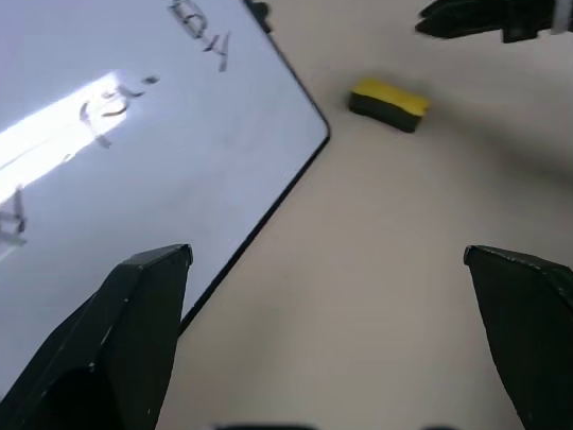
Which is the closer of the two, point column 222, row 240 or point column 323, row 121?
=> Point column 222, row 240.
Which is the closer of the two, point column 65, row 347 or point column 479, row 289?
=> Point column 65, row 347.
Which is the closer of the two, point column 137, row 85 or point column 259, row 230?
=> Point column 137, row 85.
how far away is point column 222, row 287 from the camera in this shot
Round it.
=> 25 centimeters.
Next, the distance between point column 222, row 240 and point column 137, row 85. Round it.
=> 10 centimeters.
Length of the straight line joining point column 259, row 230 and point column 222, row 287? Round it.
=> 5 centimeters.
